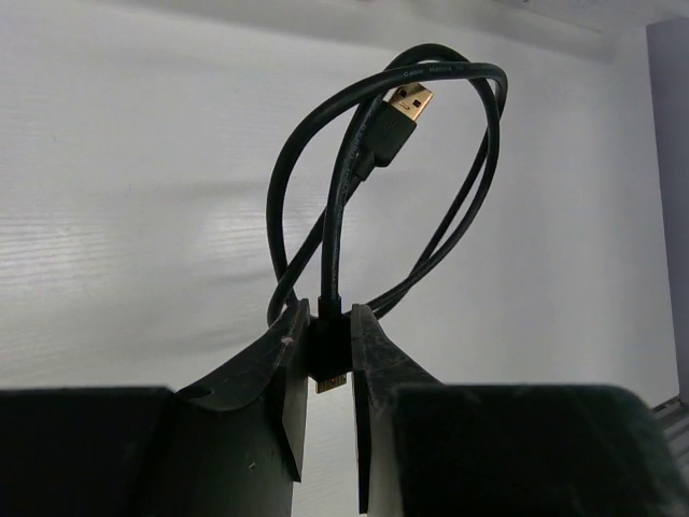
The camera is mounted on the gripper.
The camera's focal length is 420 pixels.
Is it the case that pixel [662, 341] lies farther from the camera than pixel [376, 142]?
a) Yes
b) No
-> a
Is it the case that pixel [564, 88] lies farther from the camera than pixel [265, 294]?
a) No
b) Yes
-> b
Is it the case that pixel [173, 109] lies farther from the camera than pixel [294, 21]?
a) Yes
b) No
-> b
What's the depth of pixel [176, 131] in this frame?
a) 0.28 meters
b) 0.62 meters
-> a
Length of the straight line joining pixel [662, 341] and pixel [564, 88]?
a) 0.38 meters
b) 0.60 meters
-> a
